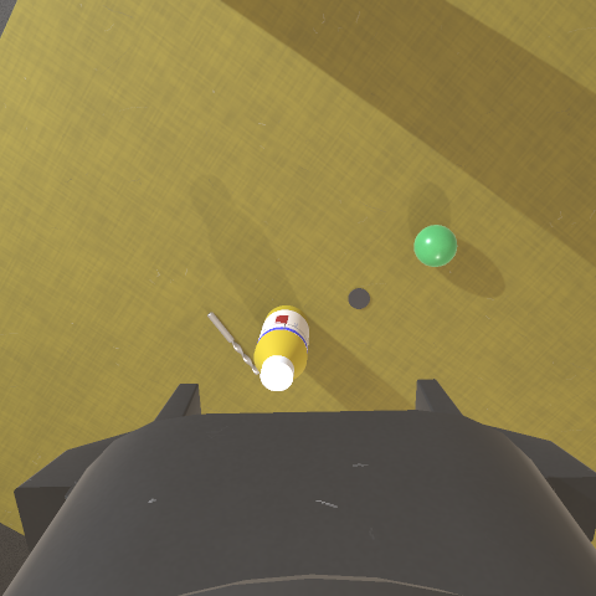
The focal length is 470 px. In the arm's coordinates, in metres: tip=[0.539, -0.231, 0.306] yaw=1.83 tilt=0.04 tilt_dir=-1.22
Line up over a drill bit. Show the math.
Drill bit: pixel (231, 340)
Spot straight below the gripper: (319, 210)
Error right in the picture ~ -0.103 m
Error up in the picture ~ -0.146 m
Picture right, in the arm's axes = (cos(yaw), sin(yaw)) = (cos(1.83), sin(1.83)) = (-0.256, 0.967)
Picture up, in the arm's axes = (-sin(yaw), cos(yaw)) = (-0.967, -0.256)
Move = error right * picture right + error up * picture up = -0.103 * (-0.256, 0.967) + (-0.146) * (-0.967, -0.256) = (0.168, -0.062) m
New position = tip + move = (0.539, -0.231) + (0.168, -0.062) = (0.707, -0.293) m
Length of the move = sqrt(0.168**2 + (-0.062)**2) = 0.179 m
Lined up before moving (within 0.02 m)? 0.179 >= 0.02, so no
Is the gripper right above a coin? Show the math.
Coin: pixel (359, 298)
Spot straight below the gripper: (319, 210)
Error right in the picture ~ 0.042 m
Error up in the picture ~ -0.098 m
Picture right, in the arm's axes = (cos(yaw), sin(yaw)) = (cos(1.83), sin(1.83)) = (-0.256, 0.967)
Picture up, in the arm's axes = (-sin(yaw), cos(yaw)) = (-0.967, -0.256)
Move = error right * picture right + error up * picture up = 0.042 * (-0.256, 0.967) + (-0.098) * (-0.967, -0.256) = (0.084, 0.066) m
New position = tip + move = (0.539, -0.231) + (0.084, 0.066) = (0.623, -0.165) m
Length of the move = sqrt(0.084**2 + 0.066**2) = 0.107 m
Lined up (within 0.02 m)? 0.107 >= 0.02, so no
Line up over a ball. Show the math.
Ball: pixel (435, 246)
Spot straight below the gripper: (319, 210)
Error right in the picture ~ 0.113 m
Error up in the picture ~ -0.031 m
Picture right, in the arm's axes = (cos(yaw), sin(yaw)) = (cos(1.83), sin(1.83)) = (-0.256, 0.967)
Picture up, in the arm's axes = (-sin(yaw), cos(yaw)) = (-0.967, -0.256)
Move = error right * picture right + error up * picture up = 0.113 * (-0.256, 0.967) + (-0.031) * (-0.967, -0.256) = (0.001, 0.117) m
New position = tip + move = (0.539, -0.231) + (0.001, 0.117) = (0.540, -0.114) m
Length of the move = sqrt(0.001**2 + 0.117**2) = 0.117 m
Lined up before moving (within 0.02 m)? 0.117 >= 0.02, so no
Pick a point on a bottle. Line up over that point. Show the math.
Bottle: pixel (282, 347)
Spot straight below the gripper: (319, 210)
Error right in the picture ~ -0.036 m
Error up in the picture ~ -0.113 m
Picture right, in the arm's axes = (cos(yaw), sin(yaw)) = (cos(1.83), sin(1.83)) = (-0.256, 0.967)
Picture up, in the arm's axes = (-sin(yaw), cos(yaw)) = (-0.967, -0.256)
Move = error right * picture right + error up * picture up = -0.036 * (-0.256, 0.967) + (-0.113) * (-0.967, -0.256) = (0.118, -0.006) m
New position = tip + move = (0.539, -0.231) + (0.118, -0.006) = (0.657, -0.237) m
Length of the move = sqrt(0.118**2 + (-0.006)**2) = 0.118 m
Lined up before moving (within 0.02 m)? 0.118 >= 0.02, so no
